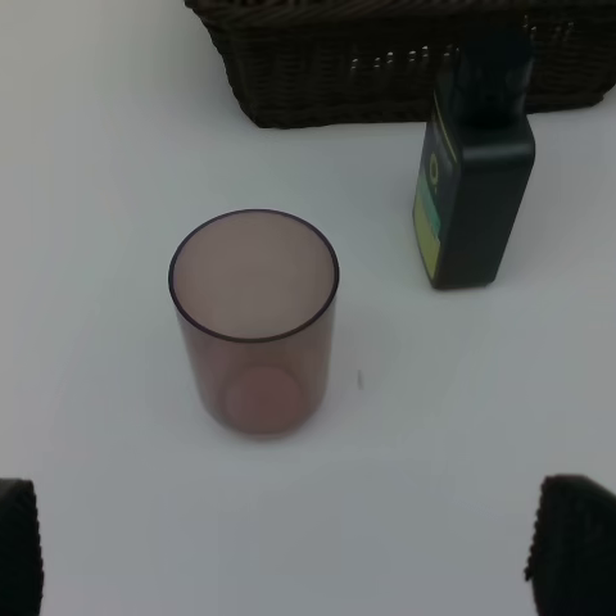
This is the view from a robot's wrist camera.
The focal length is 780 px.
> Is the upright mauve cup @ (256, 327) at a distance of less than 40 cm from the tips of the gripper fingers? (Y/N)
Y.
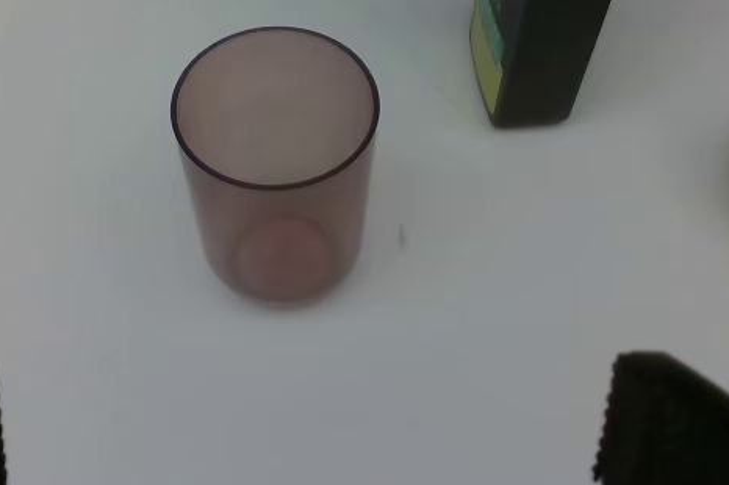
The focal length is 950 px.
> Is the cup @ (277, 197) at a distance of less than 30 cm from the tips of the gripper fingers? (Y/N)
Y.
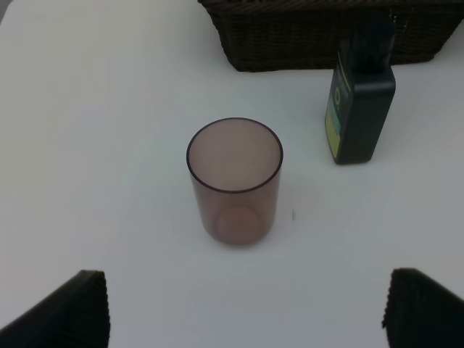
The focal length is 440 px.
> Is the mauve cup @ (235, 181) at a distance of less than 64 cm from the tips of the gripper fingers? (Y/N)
Y.
